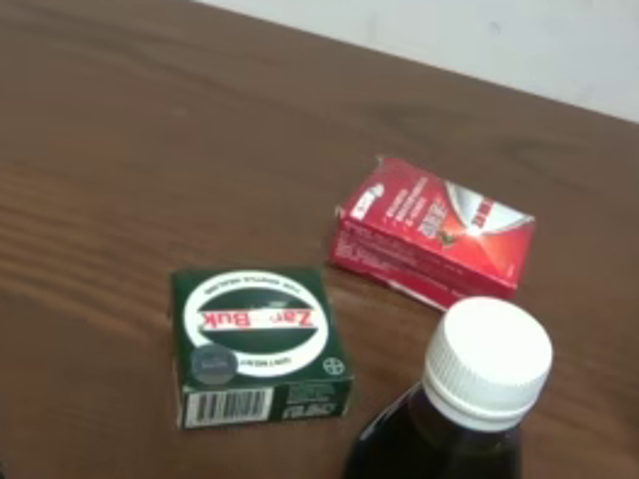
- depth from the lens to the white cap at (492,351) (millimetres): 195
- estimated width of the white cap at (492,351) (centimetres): 2.8
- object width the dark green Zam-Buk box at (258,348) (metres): 0.061
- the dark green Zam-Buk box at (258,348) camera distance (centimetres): 29.5
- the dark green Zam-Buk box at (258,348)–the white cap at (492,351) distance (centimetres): 12.4
